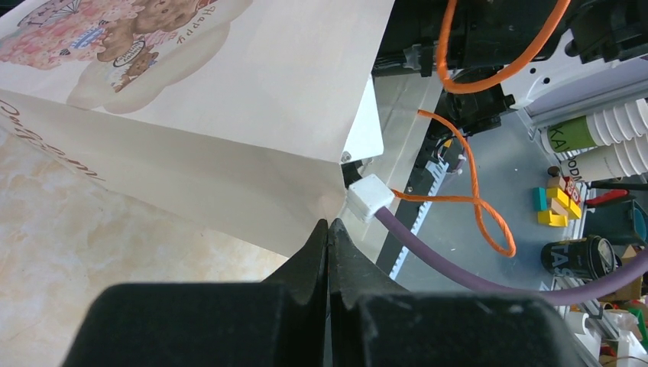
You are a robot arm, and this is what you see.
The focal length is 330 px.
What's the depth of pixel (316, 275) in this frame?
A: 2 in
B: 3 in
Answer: B
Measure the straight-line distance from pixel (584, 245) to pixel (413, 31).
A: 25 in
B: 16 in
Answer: A
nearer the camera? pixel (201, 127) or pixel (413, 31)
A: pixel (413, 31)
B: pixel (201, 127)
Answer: B
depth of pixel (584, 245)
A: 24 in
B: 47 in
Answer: A
